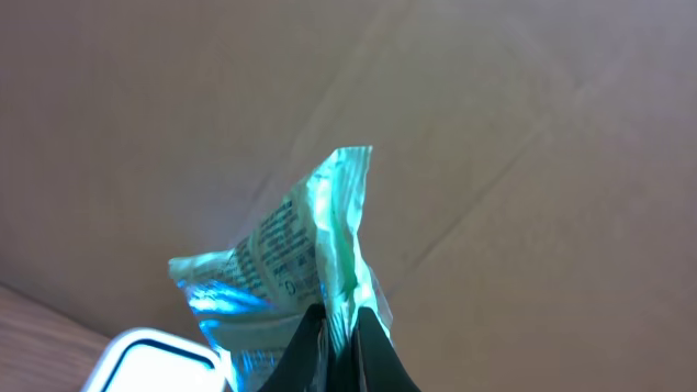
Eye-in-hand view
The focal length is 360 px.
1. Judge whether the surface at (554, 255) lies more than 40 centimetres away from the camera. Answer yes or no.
No
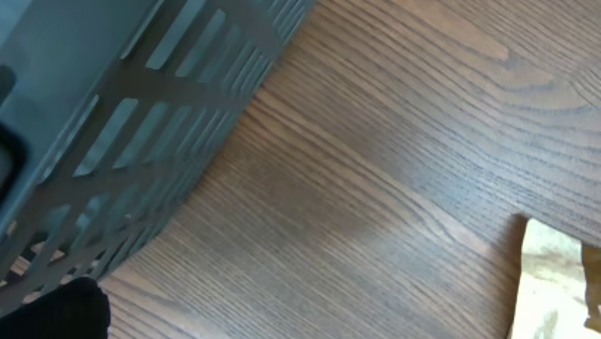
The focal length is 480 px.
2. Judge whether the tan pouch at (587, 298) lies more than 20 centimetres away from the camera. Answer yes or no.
Yes
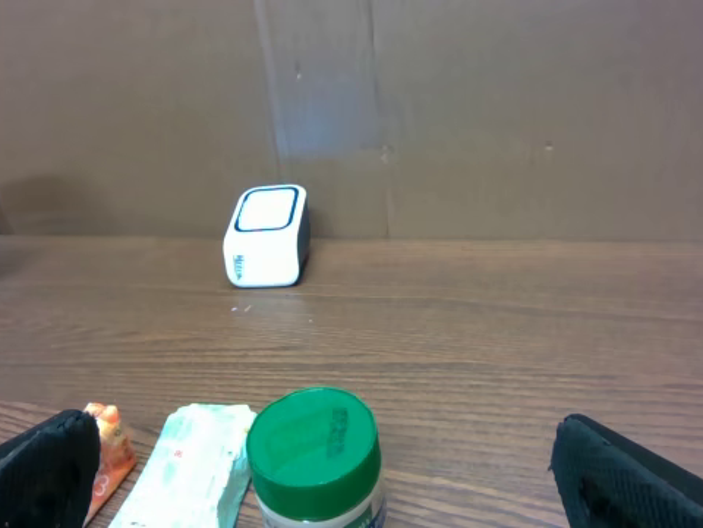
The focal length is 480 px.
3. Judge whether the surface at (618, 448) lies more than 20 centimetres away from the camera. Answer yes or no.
No
